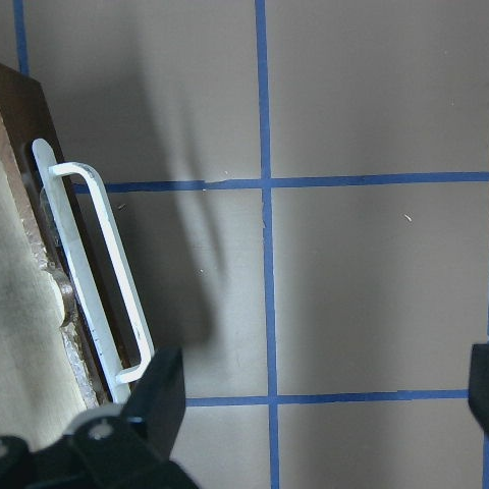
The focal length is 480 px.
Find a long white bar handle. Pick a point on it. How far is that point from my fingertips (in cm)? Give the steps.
Where the fingertips would meet: pixel (325, 358), depth ≈ 15.9 cm
Long white bar handle: pixel (51, 170), depth ≈ 33.8 cm
Ahead = object depth - fingertip depth = 33.8 - 15.9 = 17.9 cm
Right of the fingertips ≈ -18.2 cm
Down from the fingertips ≈ -9.0 cm
Straight-line distance = sqrt(ahead^2 + right^2 + down^2) = sqrt(17.9^2 + (-18.2)^2 + (-9.0)^2) = 27.1 cm
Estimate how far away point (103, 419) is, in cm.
11.4
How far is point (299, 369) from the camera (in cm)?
51.6
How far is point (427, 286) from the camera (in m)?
0.503
